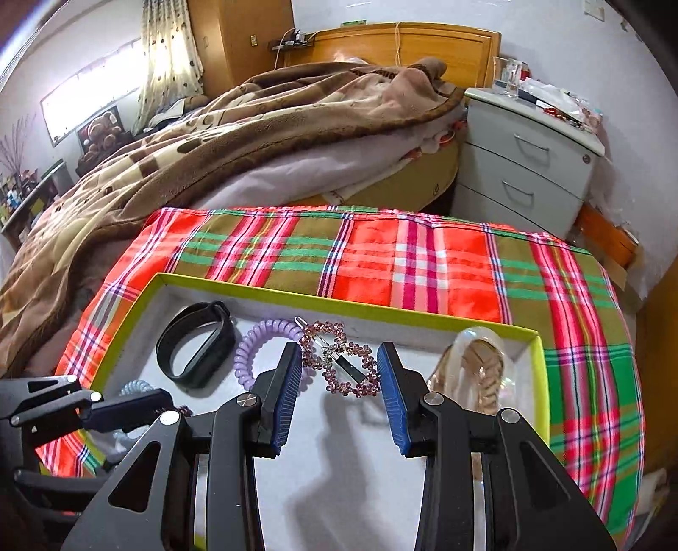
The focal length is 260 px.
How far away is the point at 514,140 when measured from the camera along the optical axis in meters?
0.478

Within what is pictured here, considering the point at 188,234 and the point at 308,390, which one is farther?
the point at 188,234

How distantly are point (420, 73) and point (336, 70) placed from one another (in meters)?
0.576

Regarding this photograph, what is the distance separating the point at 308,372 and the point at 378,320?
52 millimetres

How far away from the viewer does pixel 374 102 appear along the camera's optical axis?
663mm

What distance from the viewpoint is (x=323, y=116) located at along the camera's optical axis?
1.454 feet

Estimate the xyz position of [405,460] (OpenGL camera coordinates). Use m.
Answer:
(0.036, -0.093, -0.112)

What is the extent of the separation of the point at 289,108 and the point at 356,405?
0.853 meters

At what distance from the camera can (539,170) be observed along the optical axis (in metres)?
0.471

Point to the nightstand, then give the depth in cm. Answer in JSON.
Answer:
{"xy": [530, 140], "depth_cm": 44.2}

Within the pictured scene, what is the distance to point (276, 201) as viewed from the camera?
0.426 metres

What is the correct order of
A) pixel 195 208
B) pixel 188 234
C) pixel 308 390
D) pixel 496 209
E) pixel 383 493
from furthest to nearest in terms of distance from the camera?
1. pixel 496 209
2. pixel 195 208
3. pixel 188 234
4. pixel 308 390
5. pixel 383 493

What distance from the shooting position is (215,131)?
0.608 metres

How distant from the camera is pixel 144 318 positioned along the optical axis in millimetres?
166

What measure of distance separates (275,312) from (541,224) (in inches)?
29.22

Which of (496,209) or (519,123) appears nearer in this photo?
(519,123)

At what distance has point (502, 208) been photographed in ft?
2.043

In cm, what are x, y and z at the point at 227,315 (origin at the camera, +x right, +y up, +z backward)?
(-7.4, -2.1, -16.5)
